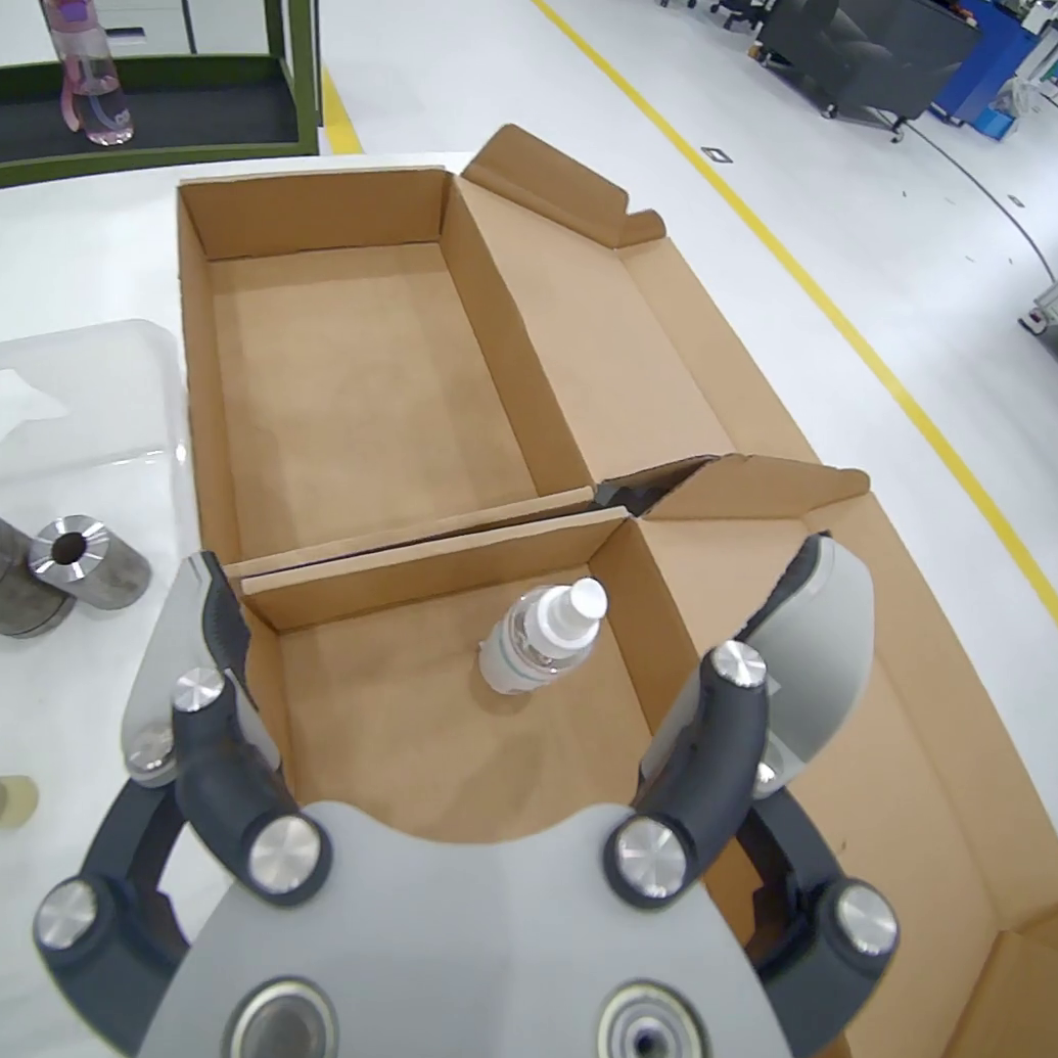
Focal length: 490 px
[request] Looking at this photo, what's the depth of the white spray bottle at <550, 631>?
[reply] 194 millimetres
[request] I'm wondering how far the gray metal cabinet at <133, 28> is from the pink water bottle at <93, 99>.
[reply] 954 millimetres
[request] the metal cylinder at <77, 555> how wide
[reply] 38 millimetres
